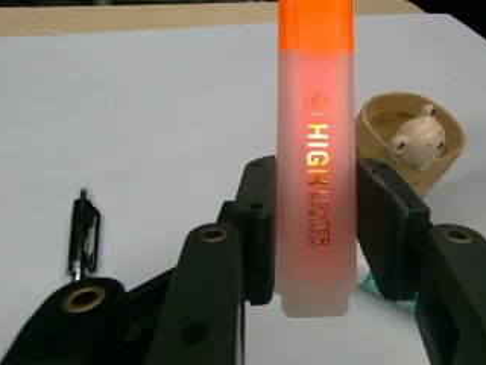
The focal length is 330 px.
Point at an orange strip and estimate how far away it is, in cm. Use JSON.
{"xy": [316, 20], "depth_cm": 9.1}
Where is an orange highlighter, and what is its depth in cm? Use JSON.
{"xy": [316, 130], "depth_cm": 9.1}
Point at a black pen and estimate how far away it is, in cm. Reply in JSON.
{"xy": [85, 216], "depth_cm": 20.6}
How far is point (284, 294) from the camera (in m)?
0.094
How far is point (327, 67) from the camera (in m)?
0.091
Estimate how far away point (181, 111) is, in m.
0.292
